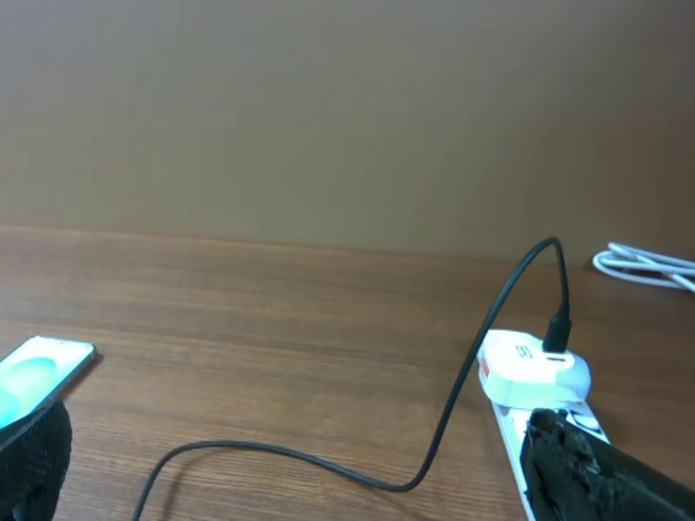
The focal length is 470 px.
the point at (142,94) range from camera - 0.561 metres
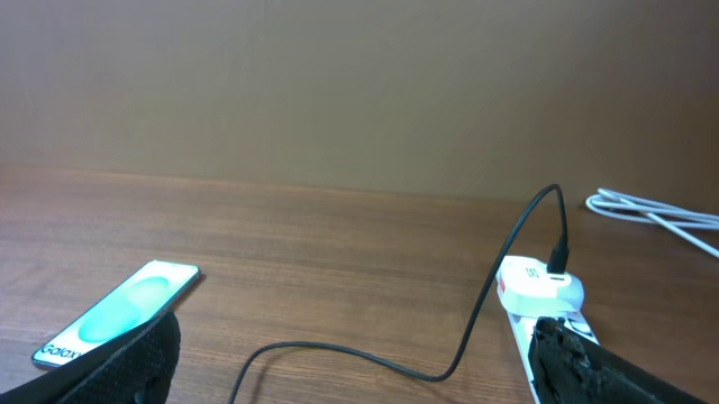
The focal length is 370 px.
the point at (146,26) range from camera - 0.570 metres
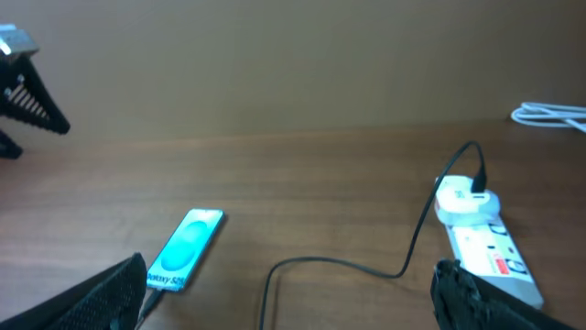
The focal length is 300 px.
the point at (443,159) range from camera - 0.535 metres
